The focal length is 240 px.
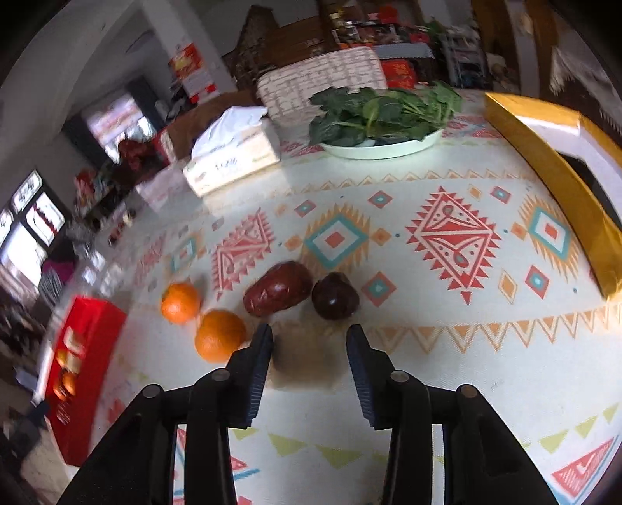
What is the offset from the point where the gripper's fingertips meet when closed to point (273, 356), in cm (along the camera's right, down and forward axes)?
(-2.2, 2.0, 1.4)

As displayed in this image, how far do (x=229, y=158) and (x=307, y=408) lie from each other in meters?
0.311

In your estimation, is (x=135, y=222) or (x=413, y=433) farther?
(x=135, y=222)

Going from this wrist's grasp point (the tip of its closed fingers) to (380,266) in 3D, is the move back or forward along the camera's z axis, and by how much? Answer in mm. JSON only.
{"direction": "forward", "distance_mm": 27}

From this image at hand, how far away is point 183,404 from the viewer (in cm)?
6.5

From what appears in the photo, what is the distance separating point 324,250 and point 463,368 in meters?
0.128

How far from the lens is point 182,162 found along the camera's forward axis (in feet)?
2.057

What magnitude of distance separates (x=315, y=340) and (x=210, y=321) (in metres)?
0.065

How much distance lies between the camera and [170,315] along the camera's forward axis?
0.560ft

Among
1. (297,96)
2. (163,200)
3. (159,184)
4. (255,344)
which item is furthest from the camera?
(297,96)

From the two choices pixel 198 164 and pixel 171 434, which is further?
pixel 198 164

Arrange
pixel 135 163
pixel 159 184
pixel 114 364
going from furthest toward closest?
pixel 135 163
pixel 159 184
pixel 114 364

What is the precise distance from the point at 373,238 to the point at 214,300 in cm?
13.9

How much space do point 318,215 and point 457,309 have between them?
0.140 metres

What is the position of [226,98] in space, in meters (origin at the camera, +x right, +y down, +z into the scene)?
(-0.289, -0.609, 0.661)

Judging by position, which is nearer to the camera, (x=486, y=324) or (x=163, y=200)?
(x=486, y=324)

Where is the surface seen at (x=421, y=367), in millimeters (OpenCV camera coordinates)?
(60, 53, 108)

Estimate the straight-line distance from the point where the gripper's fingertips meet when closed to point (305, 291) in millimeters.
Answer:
28

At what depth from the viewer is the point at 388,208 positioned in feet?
0.613

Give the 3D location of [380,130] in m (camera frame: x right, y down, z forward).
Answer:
(0.076, -0.143, 0.210)

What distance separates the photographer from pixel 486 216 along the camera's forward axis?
0.476 feet

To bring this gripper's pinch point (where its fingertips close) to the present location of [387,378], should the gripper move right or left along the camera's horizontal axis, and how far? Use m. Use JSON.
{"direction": "right", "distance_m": 0.028}

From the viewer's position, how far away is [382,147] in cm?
21.3

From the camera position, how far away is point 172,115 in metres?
2.167

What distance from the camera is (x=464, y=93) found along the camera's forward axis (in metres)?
0.312

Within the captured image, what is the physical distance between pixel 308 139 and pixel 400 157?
170 mm

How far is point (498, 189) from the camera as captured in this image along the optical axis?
0.505ft
